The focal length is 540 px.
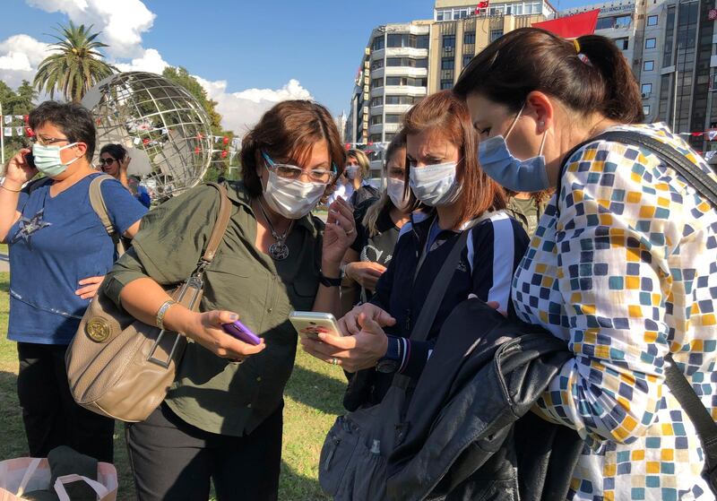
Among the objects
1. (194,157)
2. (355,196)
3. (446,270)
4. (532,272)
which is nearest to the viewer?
(532,272)

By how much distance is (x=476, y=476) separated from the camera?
118 cm

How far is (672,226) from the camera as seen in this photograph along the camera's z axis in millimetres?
993

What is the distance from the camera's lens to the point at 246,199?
2215 millimetres

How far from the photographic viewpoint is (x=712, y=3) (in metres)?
50.3

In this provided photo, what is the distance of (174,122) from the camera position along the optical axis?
40.3ft

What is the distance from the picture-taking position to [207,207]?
6.68 ft

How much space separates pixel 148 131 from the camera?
11484 millimetres

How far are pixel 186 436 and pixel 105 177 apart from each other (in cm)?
187

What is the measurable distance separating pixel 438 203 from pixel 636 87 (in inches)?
33.1

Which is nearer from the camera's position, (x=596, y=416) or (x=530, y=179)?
(x=596, y=416)

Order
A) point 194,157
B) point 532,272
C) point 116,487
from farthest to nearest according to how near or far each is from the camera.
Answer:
1. point 194,157
2. point 116,487
3. point 532,272

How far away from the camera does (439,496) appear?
117 centimetres

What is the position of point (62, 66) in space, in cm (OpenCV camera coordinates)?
(-2068, -1283, 3788)

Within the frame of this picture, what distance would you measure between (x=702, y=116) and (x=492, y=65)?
202 ft

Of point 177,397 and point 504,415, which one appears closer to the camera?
point 504,415

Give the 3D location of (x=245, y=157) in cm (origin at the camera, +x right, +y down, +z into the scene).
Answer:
(-48, -39, 229)

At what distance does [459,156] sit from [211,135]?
37.7ft

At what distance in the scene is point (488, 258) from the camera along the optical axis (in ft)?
5.42

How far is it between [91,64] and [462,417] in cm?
4368

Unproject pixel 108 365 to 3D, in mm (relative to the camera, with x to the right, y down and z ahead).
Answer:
(-878, 403, 1907)

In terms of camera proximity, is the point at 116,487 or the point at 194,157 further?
the point at 194,157

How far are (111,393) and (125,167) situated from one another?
580 cm
